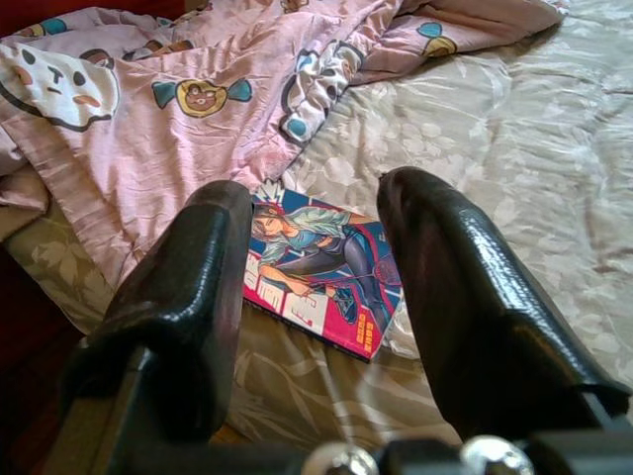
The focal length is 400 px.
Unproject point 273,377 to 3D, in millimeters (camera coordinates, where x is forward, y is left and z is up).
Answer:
(391, 43, -140)

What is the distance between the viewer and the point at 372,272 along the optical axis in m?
0.42

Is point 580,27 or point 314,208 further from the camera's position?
point 580,27

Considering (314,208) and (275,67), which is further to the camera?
(275,67)

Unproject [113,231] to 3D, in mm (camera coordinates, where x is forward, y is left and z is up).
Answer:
(468, 241, 5)

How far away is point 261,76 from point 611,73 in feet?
1.84

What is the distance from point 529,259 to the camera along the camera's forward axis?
1.419 ft

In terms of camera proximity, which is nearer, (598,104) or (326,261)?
(326,261)

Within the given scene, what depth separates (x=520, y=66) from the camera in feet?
2.18

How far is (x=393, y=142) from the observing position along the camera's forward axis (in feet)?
1.84

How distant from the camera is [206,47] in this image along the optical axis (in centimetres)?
67.5

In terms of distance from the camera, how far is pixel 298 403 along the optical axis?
0.38m

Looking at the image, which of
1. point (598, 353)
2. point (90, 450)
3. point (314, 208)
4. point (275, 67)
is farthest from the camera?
point (275, 67)

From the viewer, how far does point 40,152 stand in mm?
503

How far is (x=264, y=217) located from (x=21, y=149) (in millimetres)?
327

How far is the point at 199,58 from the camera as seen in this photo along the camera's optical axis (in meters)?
0.64

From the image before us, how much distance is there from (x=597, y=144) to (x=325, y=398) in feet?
1.63

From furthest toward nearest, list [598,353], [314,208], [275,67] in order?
[275,67] → [314,208] → [598,353]

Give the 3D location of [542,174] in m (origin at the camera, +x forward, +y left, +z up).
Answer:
(0.512, -0.292, 0.078)

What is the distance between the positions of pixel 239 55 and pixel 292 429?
1.726 ft

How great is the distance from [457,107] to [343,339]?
420mm

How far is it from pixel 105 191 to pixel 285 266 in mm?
253

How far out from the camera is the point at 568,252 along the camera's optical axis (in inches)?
17.20
